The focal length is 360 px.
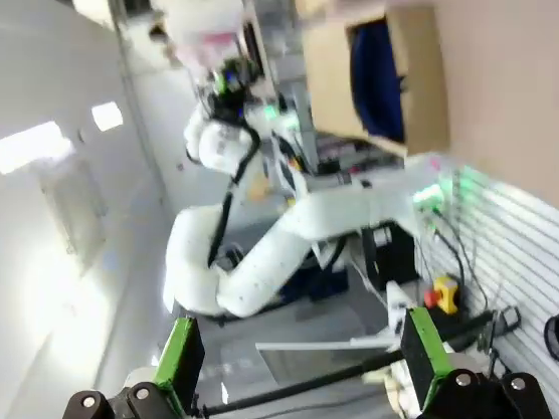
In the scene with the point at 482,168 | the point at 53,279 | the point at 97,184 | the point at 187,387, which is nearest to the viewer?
the point at 187,387

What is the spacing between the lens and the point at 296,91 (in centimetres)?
223.7

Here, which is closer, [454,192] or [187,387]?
[187,387]

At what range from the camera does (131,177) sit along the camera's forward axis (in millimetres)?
4278

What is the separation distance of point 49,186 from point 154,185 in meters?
2.94

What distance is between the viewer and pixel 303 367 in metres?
0.90

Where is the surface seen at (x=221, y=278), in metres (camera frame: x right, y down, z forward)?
(-0.142, 0.169, 0.878)

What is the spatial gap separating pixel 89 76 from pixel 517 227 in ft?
13.91

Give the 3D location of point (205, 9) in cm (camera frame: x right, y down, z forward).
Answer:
(-77.1, -211.2, 340.9)

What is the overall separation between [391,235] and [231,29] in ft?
9.52

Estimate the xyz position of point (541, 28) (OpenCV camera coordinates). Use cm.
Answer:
(29.0, -20.7, 29.7)

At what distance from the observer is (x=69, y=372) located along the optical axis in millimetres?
1872

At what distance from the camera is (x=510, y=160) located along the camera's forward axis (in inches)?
16.82

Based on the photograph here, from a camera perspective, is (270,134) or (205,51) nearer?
(270,134)

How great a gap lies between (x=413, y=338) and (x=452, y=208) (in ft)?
2.67

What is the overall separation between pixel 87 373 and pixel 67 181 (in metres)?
1.51

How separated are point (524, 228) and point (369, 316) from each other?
3.35 metres

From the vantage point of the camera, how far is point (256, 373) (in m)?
3.36

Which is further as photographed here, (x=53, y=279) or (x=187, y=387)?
(x=53, y=279)

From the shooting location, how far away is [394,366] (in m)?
1.20

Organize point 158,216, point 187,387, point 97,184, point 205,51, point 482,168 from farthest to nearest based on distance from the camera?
1. point 158,216
2. point 205,51
3. point 97,184
4. point 482,168
5. point 187,387

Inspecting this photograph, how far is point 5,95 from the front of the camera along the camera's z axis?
1.91 metres

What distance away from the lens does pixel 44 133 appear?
2408 millimetres
